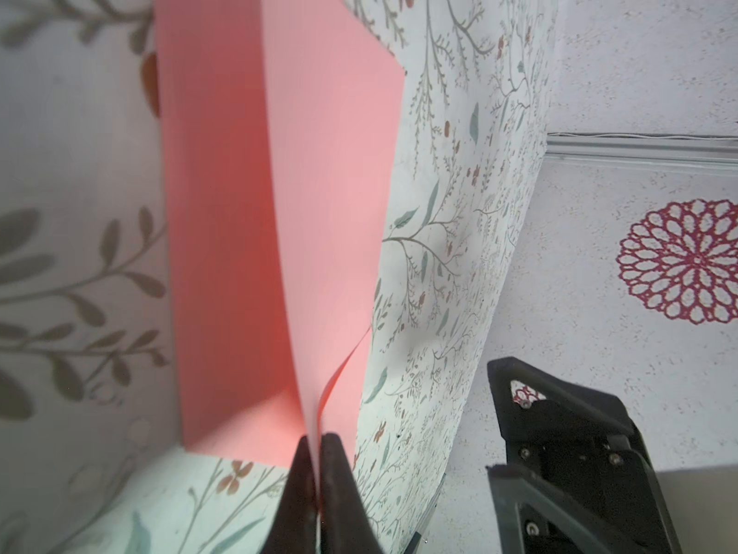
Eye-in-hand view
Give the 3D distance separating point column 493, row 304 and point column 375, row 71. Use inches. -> 24.0 inches.
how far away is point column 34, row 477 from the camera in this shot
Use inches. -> 1.9 inches.
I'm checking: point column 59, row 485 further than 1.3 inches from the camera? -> Yes.
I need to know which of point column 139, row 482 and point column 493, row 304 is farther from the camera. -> Point column 493, row 304.
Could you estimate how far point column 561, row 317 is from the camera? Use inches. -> 28.4 inches.
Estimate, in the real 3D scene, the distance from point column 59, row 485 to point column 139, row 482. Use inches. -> 0.7 inches.
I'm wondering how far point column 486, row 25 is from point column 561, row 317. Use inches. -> 25.9 inches.
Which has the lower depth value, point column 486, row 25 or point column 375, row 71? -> Point column 375, row 71.
